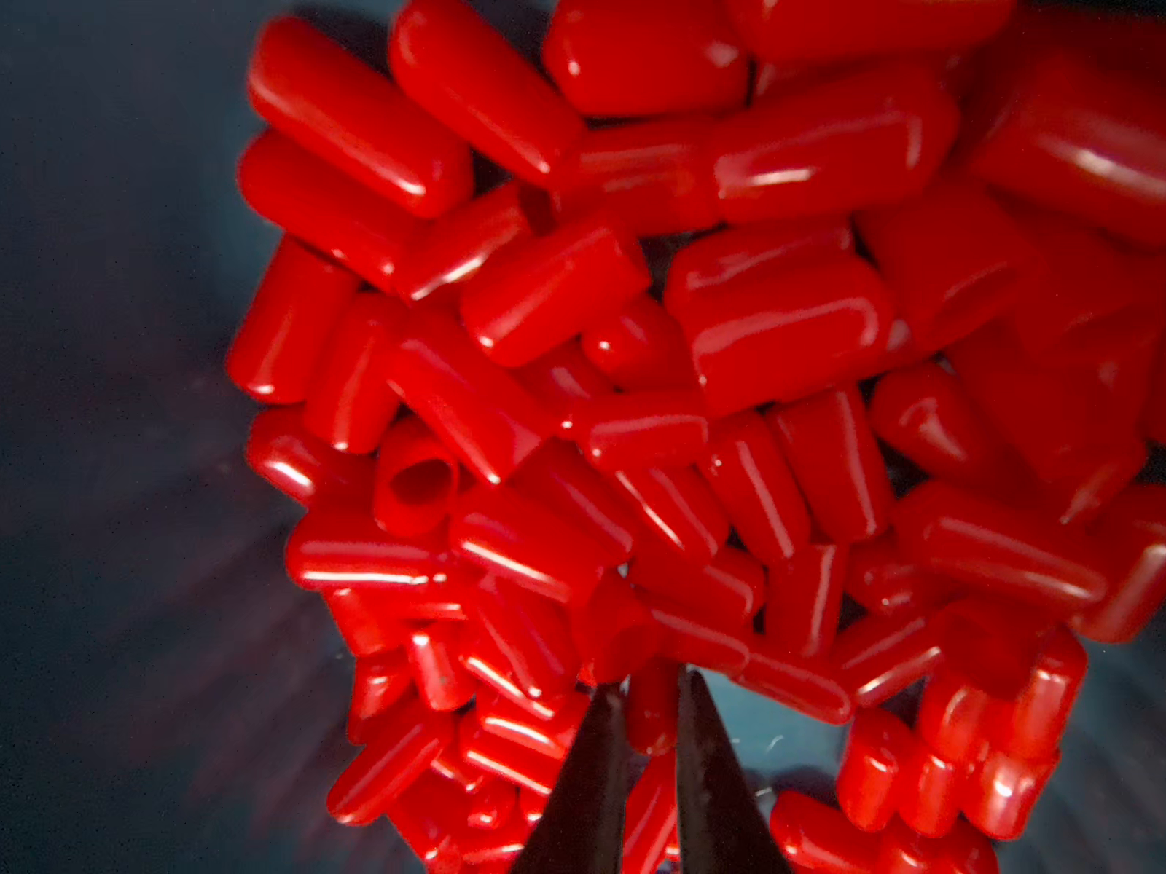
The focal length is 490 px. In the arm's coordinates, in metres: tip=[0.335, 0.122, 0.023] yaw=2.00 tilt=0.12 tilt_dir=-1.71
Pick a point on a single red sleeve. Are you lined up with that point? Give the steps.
Single red sleeve: at (651, 718)
Where the gripper would land: (648, 705)
Offset right in the picture ≈ 0.001 m
Offset up in the picture ≈ 0.003 m
Picture right, in the arm's axes = (cos(yaw), sin(yaw)) = (cos(2.00), sin(2.00)) = (-0.416, 0.909)
Picture up, in the arm's axes = (-sin(yaw), cos(yaw)) = (-0.909, -0.416)
Move = offset right × picture right + offset up × picture up = 0.001 × (-0.416, 0.909) + 0.003 × (-0.909, -0.416) = (-0.003, 0.000) m
Target = tip + move = (0.335, 0.122) + (-0.003, 0.000) = (0.332, 0.122) m
Length of the move = √((-0.003)² + 0.000²) = 0.003 m
Lined up (within 0.02 m)? 0.003 < 0.02, so yes
